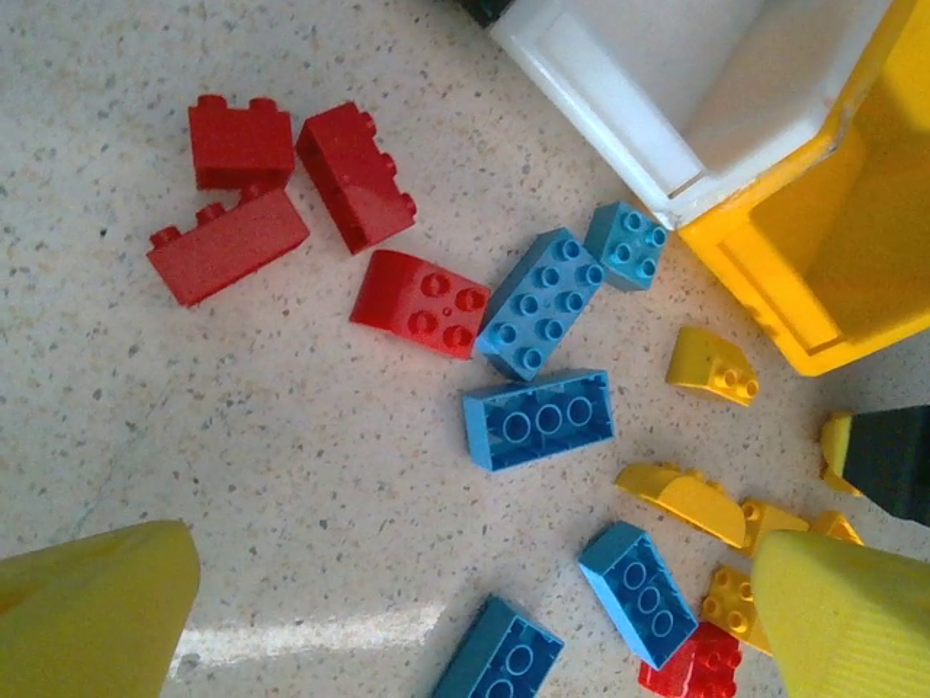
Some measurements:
> If this photo is mirrored horizontally, which side of the curved yellow brick located at (686,495) will the blue brick located at (534,309) be on, left or right?
Right.
> Placing cropped thumbnails of the blue brick located at (534,309) and the curved yellow brick located at (686,495) side by side in their original left-to-right order, which would be at the left end, the blue brick located at (534,309) or the curved yellow brick located at (686,495)?
The blue brick.
